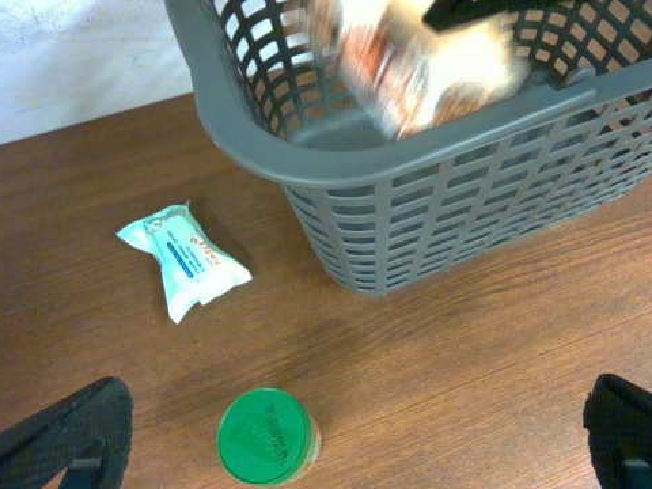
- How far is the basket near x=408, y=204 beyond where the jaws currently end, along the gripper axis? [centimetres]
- 16.5 cm
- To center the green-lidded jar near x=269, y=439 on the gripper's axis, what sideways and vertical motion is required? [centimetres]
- left: 7.5 cm, down: 19.2 cm
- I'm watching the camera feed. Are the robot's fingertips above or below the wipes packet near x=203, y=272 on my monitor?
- below
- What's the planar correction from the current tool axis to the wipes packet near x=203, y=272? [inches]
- left: 6.8 in, down: 5.8 in
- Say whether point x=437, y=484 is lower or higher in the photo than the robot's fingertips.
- lower
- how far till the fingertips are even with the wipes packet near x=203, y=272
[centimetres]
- 31.2 cm
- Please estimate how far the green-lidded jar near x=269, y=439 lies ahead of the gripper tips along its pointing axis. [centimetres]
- 15.1 cm
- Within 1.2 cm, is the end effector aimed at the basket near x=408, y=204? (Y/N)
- N
